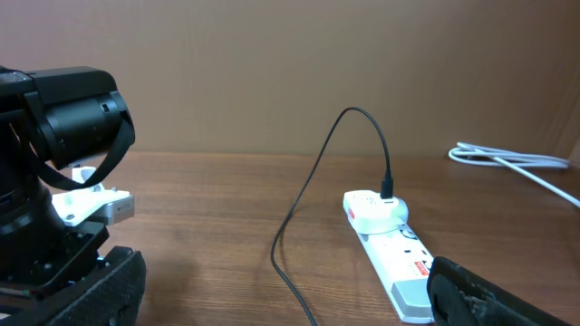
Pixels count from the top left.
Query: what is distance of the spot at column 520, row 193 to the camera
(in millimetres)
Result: 498
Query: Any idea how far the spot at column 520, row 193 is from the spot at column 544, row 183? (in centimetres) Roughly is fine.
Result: 5
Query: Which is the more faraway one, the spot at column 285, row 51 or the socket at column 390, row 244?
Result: spot at column 285, row 51
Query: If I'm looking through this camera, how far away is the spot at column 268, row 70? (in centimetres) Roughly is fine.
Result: 58
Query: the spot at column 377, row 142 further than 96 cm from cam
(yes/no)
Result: no
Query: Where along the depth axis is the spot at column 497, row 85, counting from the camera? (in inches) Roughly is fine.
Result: 22
